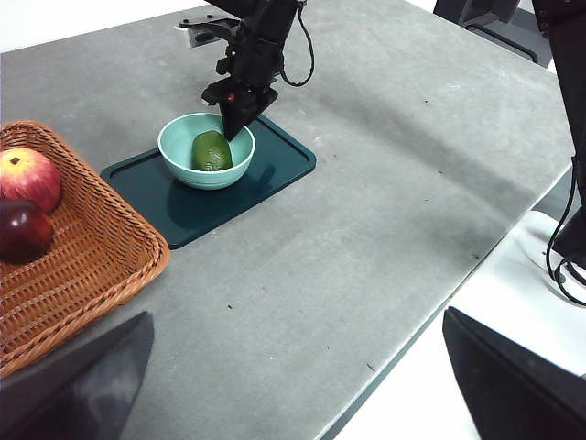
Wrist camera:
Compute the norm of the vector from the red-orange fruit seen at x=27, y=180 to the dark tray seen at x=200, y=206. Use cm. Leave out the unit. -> 18.7
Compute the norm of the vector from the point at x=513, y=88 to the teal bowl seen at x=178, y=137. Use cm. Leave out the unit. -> 68.9
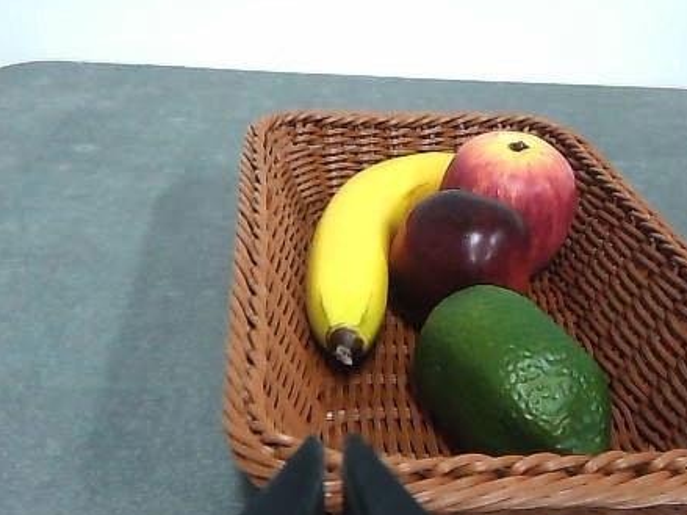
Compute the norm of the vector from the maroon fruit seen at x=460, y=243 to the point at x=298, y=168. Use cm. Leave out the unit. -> 15.3
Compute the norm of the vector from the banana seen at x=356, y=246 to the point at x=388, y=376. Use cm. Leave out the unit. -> 6.0
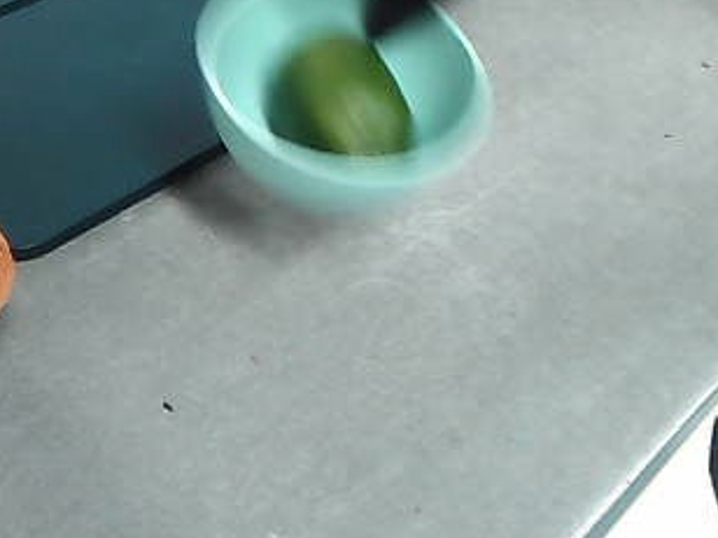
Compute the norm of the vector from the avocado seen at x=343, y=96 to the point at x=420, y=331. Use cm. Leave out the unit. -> 11.5
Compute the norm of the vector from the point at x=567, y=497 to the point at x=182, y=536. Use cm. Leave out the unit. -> 16.0
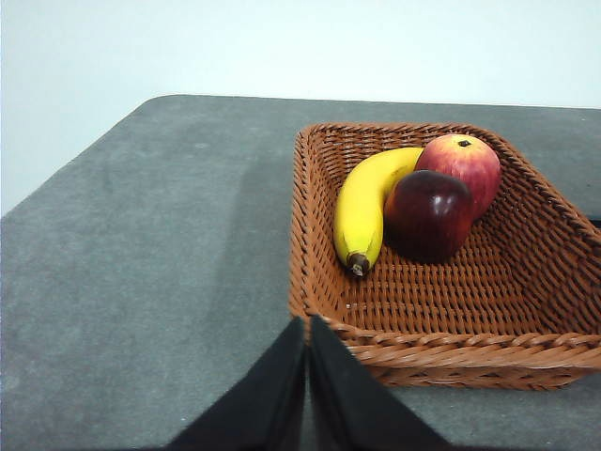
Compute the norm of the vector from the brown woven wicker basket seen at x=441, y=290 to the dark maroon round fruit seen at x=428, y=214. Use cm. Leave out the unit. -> 5.4
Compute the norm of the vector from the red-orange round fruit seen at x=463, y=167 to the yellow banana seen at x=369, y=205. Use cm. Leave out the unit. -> 8.2
